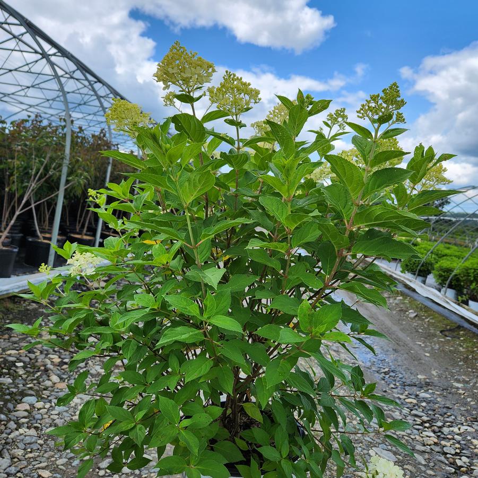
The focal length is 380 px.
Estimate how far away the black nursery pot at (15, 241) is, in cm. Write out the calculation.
Endpoints: (17, 233), (17, 248)
Physical size ≈ 25.9 cm
Size in the image = 248 - 233 = 15 px
Distance = focal length · physical size / size in the image = 380 · 25.9 / 15 = 656.1 cm
